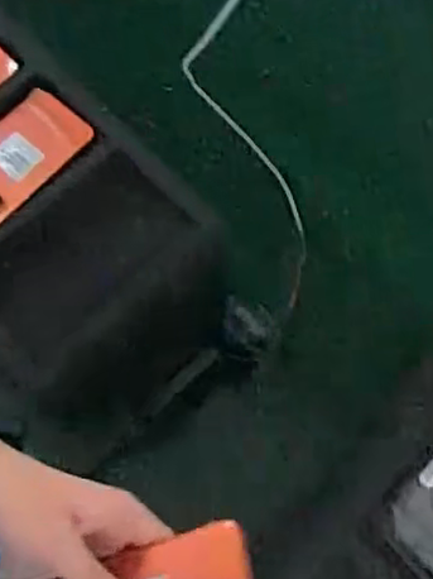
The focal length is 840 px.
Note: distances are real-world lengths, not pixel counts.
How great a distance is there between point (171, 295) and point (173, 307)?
0.47 inches

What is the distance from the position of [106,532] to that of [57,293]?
12.36 inches

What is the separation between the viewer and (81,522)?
1.579 ft

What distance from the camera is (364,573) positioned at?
0.621m

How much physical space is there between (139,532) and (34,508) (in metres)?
0.062

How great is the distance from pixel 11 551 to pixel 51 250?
13.40 inches

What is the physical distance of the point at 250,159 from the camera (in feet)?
2.583

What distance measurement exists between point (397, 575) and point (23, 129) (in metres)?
0.502

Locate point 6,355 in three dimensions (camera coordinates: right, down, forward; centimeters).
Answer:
(-18.6, 5.8, 74.9)

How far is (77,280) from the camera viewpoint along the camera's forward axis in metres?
0.766

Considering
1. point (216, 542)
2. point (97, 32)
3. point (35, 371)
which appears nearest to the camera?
point (216, 542)

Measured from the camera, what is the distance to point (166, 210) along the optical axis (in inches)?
30.48

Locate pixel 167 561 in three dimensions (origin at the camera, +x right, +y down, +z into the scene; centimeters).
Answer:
(-2.8, 15.2, 47.9)

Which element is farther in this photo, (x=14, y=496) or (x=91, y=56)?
(x=91, y=56)

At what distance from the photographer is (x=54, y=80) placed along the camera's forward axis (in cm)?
79.8

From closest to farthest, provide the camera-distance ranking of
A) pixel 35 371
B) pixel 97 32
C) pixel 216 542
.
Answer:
1. pixel 216 542
2. pixel 35 371
3. pixel 97 32

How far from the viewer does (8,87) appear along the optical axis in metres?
0.801

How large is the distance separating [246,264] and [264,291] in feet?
0.096

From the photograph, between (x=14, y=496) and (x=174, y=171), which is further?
(x=174, y=171)

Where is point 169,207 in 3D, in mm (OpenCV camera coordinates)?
(-44, -76, 775)

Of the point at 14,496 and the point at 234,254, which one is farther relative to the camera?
the point at 234,254

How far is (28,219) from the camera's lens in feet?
2.499

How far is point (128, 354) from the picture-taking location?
75.9 centimetres
